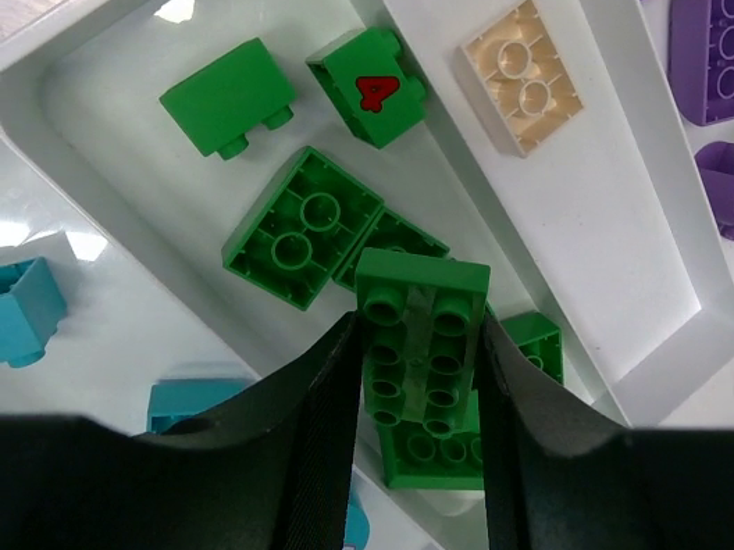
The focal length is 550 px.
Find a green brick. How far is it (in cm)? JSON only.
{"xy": [239, 93], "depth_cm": 15.0}
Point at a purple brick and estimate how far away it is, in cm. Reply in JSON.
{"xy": [718, 7], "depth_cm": 21.5}
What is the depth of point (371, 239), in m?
0.19
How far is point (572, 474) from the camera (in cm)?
4.6
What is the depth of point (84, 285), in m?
0.18
